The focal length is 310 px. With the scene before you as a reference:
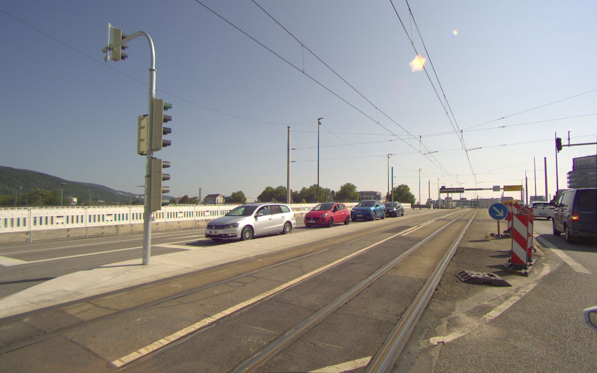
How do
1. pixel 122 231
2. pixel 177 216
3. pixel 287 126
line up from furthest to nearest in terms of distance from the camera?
pixel 287 126, pixel 177 216, pixel 122 231

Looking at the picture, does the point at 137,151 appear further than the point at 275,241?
No

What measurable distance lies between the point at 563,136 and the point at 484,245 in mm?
18493

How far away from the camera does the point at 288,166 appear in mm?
34725

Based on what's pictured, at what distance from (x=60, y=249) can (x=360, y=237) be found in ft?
34.7

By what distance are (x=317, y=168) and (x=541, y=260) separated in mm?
33811

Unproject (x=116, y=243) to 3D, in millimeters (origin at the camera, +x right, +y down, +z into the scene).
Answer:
(-7164, 2053, 11877)

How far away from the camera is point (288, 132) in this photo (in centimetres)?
3487

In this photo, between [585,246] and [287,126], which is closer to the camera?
[585,246]

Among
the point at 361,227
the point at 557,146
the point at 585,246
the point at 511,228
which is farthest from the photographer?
the point at 557,146

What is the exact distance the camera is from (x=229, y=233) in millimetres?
11245

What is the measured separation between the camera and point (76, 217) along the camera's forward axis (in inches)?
589

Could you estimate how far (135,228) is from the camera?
56.5 feet

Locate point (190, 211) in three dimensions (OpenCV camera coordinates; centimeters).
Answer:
(-735, 147, 2044)

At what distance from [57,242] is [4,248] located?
68.1 inches

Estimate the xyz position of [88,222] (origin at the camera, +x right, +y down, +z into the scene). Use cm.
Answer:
(-1068, 160, 1538)

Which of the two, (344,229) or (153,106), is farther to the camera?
(344,229)

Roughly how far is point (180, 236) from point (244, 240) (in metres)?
5.02

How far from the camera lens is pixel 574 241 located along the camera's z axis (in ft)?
36.2

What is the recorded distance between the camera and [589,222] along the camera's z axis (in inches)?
395

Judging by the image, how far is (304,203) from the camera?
32424mm

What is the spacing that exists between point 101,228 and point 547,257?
18387 millimetres

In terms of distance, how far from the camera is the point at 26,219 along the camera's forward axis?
43.8 feet
